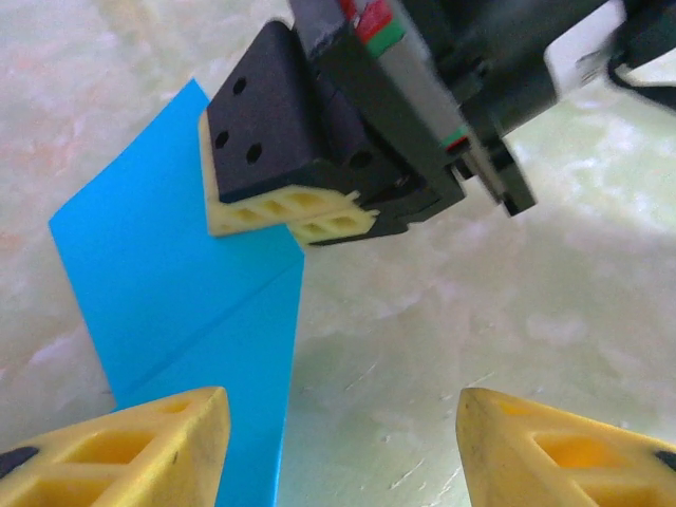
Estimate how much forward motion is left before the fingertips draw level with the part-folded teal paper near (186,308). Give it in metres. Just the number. 0.048
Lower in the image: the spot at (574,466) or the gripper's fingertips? the spot at (574,466)
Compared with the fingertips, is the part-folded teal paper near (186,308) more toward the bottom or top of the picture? top
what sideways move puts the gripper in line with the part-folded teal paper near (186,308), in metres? 0.056 to the left
